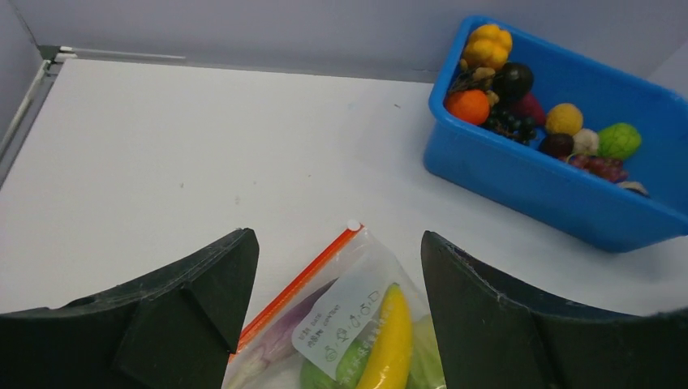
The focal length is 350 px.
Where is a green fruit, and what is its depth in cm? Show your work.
Position in the image: (620, 137)
Opposite edges: (619, 122), (619, 159)
Size in the image = 159 − 122 = 37 px
True size ≈ 6.2 cm
Depth = focal length × true size / size in the image = 350 × 6.2 / 37 = 58.6 cm
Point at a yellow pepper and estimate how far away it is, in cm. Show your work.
Position in the image: (488, 46)
Opposite edges: (468, 40), (508, 55)
Size in the image = √((508 − 468)² + (55 − 40)²) = 43 px
True size ≈ 6.7 cm
Depth = focal length × true size / size in the image = 350 × 6.7 / 43 = 54.5 cm
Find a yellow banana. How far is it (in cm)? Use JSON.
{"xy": [385, 373], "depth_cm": 28.1}
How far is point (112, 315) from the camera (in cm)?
6.3
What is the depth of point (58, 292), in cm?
35.4
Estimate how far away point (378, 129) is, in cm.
57.5
